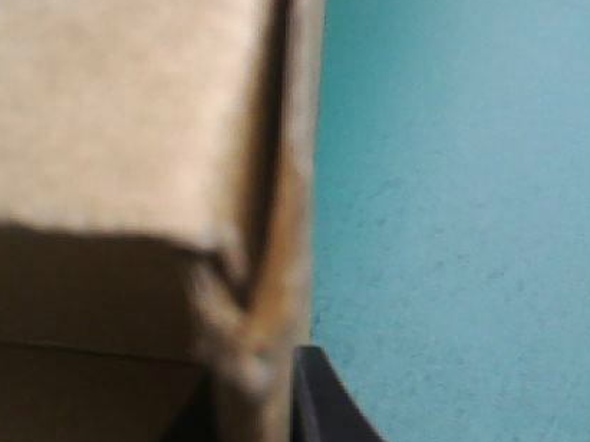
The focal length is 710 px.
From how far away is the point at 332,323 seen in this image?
27.7 centimetres

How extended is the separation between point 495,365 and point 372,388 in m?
0.048

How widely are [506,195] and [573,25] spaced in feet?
0.417

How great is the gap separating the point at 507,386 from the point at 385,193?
0.314 ft

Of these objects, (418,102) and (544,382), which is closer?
(544,382)

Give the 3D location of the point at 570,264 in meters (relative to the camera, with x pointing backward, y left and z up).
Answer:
(-0.297, -0.112, -0.018)

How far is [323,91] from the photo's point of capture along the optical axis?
35.1cm

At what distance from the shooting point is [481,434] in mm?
256

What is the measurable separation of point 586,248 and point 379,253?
8.5cm

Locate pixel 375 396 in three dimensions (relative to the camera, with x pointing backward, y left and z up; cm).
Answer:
(-26.1, -2.9, -6.4)

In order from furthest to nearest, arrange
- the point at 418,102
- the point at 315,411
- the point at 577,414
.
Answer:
the point at 418,102
the point at 577,414
the point at 315,411

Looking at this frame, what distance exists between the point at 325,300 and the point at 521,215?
0.096 metres

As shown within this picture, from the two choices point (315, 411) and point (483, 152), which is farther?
point (483, 152)

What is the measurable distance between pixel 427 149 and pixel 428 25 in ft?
0.289

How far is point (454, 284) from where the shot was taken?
290 millimetres

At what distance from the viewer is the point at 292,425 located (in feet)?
0.317

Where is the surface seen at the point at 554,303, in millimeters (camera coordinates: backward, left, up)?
(-287, -102, -32)

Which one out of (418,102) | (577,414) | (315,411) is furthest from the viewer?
(418,102)

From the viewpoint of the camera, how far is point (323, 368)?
0.356 feet

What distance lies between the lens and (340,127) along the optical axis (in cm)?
33.7

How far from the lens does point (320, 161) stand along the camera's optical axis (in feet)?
1.066

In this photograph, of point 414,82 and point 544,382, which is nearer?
point 544,382

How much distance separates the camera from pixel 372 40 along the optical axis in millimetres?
373
